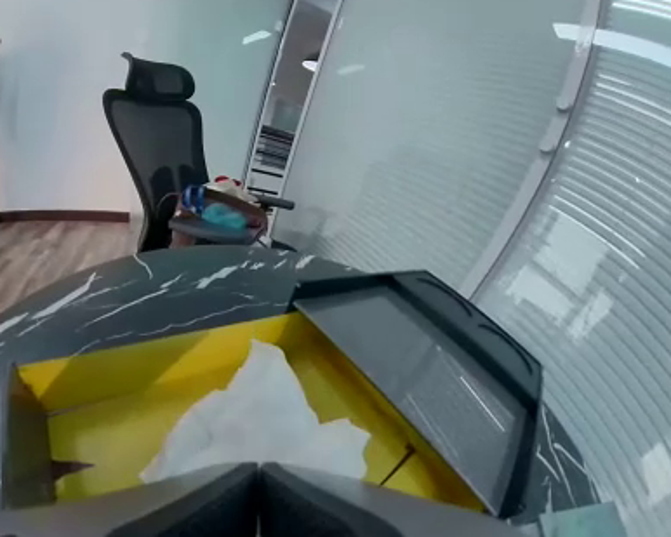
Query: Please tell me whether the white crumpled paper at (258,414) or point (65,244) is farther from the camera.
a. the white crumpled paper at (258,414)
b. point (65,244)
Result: b.
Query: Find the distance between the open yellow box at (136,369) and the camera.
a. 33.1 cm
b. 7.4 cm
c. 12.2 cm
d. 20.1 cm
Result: c.
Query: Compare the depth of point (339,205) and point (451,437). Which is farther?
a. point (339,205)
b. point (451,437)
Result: a.
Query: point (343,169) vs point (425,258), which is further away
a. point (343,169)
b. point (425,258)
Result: a.
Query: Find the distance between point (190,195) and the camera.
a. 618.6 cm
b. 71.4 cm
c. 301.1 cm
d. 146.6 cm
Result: b.
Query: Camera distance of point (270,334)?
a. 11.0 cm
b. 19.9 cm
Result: b.
